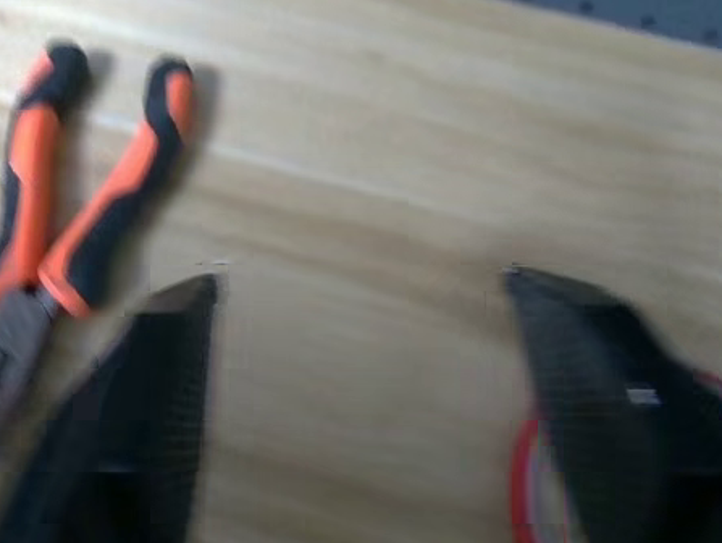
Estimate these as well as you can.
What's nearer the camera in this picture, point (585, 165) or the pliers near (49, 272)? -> The pliers near (49, 272), it seems.
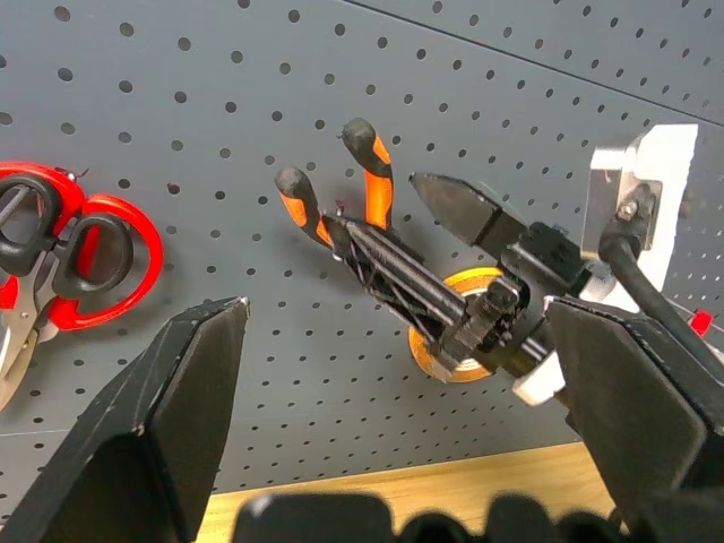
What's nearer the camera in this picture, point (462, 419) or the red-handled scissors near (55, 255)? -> The red-handled scissors near (55, 255), it seems.
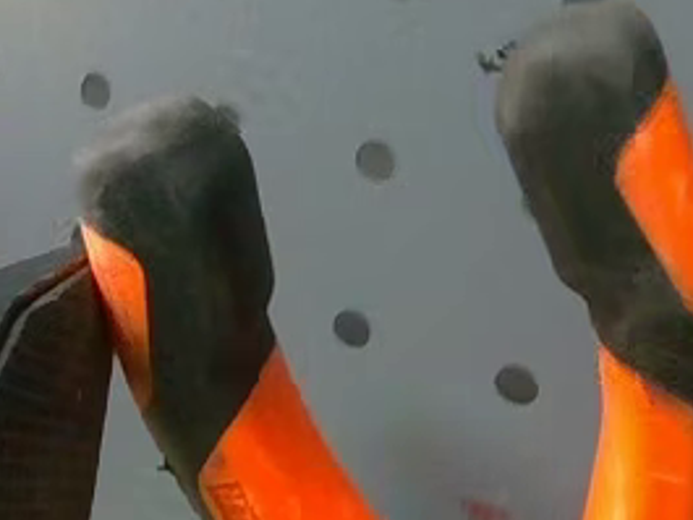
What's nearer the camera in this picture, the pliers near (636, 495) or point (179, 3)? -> The pliers near (636, 495), it seems.
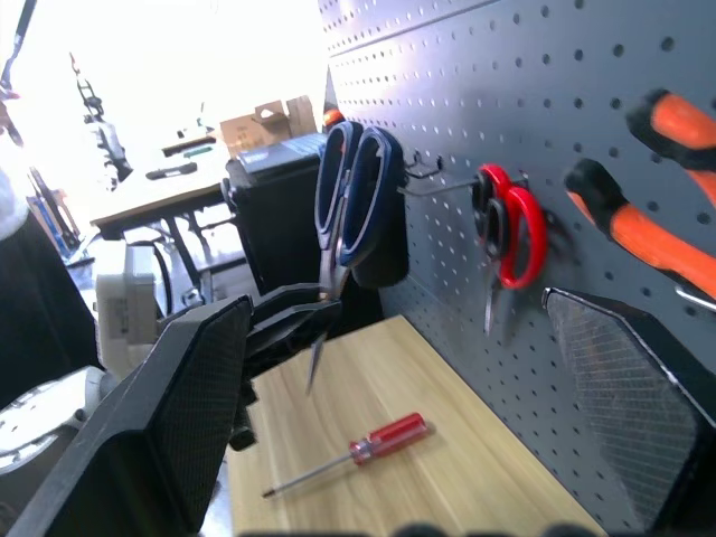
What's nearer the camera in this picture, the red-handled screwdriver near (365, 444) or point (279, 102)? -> The red-handled screwdriver near (365, 444), it seems.
